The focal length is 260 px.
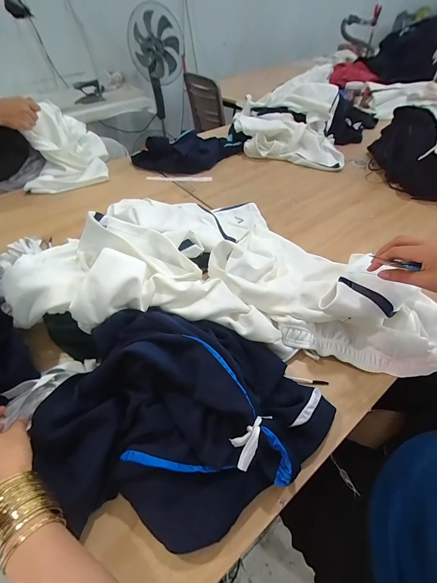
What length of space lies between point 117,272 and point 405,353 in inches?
18.86

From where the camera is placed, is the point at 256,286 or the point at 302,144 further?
the point at 302,144

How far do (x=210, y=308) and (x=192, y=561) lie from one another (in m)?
0.336

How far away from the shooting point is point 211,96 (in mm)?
1736

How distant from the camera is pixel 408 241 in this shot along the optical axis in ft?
1.189

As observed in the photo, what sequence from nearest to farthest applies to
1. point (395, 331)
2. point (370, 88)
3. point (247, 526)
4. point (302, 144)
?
point (247, 526) < point (395, 331) < point (302, 144) < point (370, 88)

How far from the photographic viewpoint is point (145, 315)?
0.427 meters

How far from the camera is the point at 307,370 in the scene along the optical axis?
452 mm

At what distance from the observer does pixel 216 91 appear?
170.1 centimetres

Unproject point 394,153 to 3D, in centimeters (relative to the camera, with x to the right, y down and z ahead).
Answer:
(55.0, -43.2, 80.4)

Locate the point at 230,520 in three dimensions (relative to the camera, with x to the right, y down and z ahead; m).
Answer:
(0.014, 0.279, 0.313)

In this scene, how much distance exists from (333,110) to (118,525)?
4.573 ft

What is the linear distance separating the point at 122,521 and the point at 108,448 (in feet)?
0.305

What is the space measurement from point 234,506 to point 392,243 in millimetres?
414

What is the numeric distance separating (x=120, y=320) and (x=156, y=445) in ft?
0.634

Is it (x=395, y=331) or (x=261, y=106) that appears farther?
(x=261, y=106)

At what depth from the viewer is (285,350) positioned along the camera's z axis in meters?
0.454

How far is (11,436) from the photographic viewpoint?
12.56 inches

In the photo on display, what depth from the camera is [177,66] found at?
2002mm

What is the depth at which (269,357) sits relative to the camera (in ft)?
1.453

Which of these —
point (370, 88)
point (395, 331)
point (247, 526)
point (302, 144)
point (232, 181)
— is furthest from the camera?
point (370, 88)

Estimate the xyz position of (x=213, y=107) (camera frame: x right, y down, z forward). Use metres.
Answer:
(-0.034, -1.289, 1.802)

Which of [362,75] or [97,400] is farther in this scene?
[362,75]
